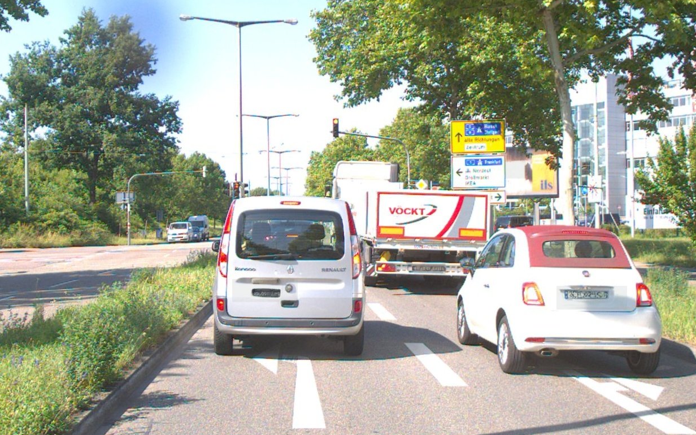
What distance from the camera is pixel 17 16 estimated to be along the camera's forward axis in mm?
24673

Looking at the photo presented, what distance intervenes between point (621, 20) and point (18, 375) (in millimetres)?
19516

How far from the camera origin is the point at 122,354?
790 cm

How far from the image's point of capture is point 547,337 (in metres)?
9.01

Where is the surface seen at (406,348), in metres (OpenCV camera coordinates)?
(0.71, 1.52, 11.16)

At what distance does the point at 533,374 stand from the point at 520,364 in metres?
0.19

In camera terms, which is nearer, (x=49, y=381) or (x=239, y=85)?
(x=49, y=381)

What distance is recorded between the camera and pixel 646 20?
20.6 meters

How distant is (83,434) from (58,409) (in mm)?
335

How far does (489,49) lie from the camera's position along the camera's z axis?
31216mm

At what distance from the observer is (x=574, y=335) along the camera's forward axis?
8.99m

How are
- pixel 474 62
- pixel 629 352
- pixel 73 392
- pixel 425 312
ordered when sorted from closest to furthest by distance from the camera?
pixel 73 392 < pixel 629 352 < pixel 425 312 < pixel 474 62

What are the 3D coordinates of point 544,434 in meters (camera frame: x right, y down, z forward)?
(1.45, 1.52, 6.80)

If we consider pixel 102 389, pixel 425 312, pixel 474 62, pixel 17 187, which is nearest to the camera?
pixel 102 389

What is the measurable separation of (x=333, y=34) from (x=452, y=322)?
2218 cm

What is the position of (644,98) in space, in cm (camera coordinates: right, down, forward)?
(787, -303, 2465)

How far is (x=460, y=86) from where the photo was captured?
124ft

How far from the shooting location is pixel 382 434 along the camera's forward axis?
672 cm

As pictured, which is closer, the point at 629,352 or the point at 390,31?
the point at 629,352

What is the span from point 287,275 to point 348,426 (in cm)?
320

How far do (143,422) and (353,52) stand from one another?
27971 mm

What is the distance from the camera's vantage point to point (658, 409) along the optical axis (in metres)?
7.71

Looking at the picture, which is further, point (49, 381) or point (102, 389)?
point (102, 389)
